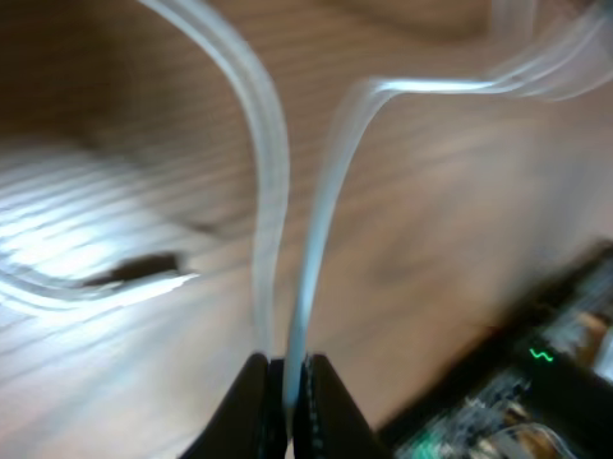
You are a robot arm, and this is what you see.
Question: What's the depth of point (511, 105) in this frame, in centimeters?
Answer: 23.5

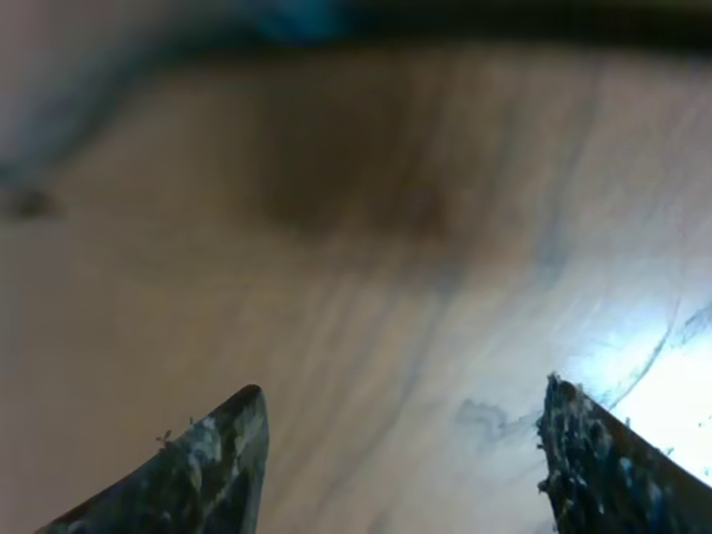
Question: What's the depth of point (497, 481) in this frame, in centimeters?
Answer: 14.9

